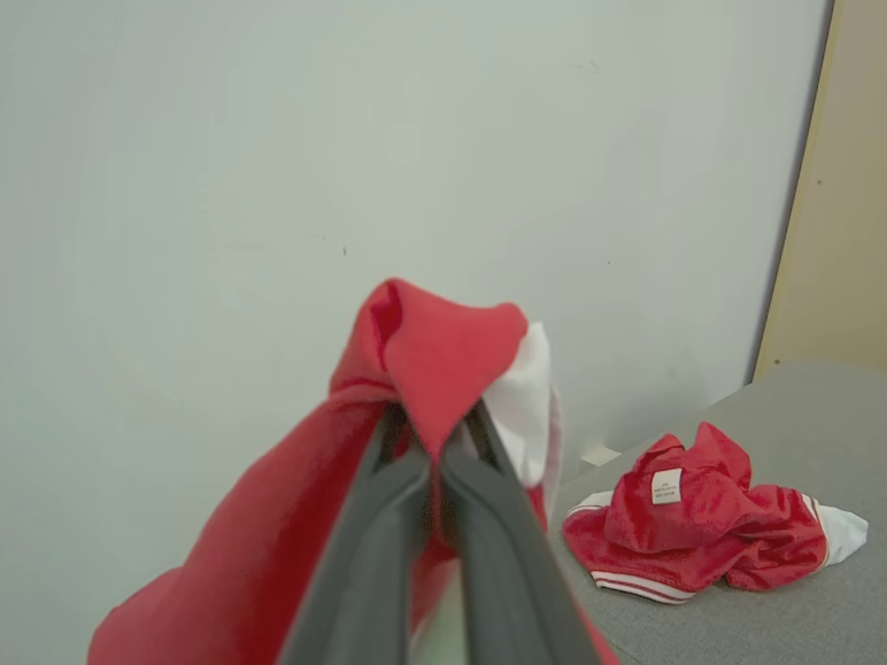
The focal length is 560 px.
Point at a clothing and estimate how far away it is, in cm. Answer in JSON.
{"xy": [687, 528], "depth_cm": 46.2}
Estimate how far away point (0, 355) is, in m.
0.43
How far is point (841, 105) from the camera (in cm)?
138.4
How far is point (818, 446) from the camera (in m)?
0.71
